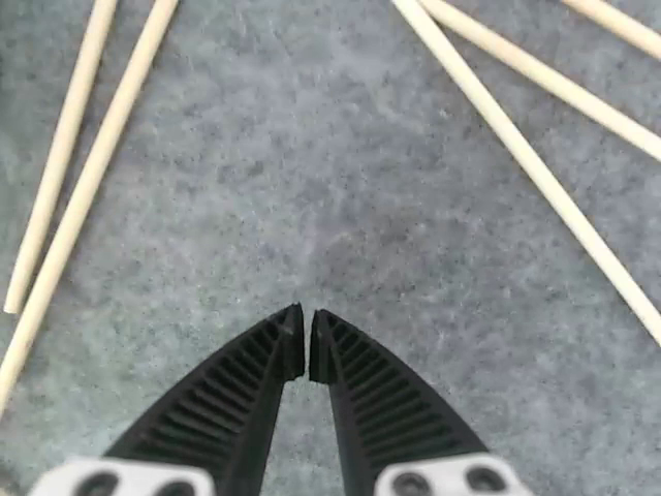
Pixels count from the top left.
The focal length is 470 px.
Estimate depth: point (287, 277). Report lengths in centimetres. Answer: ~15.4cm
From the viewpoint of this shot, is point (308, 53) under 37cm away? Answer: yes
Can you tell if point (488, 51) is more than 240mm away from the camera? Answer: no
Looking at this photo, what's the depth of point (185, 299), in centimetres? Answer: ~15.5cm
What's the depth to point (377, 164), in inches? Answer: ~6.0in
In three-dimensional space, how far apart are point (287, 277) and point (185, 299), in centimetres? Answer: ~3.5cm
